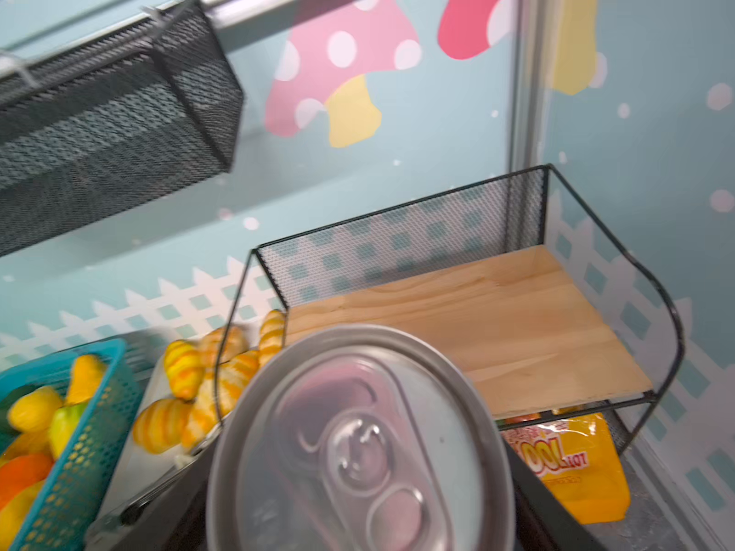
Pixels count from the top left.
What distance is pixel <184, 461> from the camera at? ~40.7 centimetres
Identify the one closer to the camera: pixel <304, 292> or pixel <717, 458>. Pixel <717, 458>
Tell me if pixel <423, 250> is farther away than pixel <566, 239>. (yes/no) Yes
